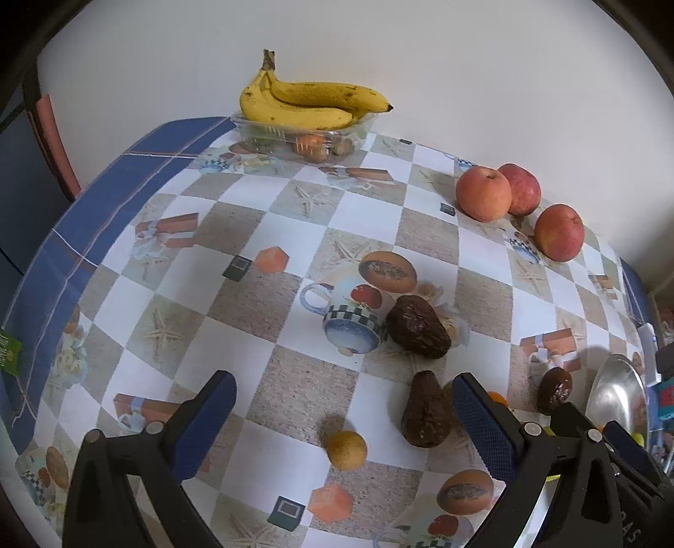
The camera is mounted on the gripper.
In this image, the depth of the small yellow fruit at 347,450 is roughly 0.136 m.
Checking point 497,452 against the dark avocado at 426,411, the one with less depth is point 497,452.
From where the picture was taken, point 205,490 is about 0.127 m away.
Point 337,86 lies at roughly 0.251 m from the camera.
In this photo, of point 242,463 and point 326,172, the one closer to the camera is point 242,463.
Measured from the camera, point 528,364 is 0.193 m away.
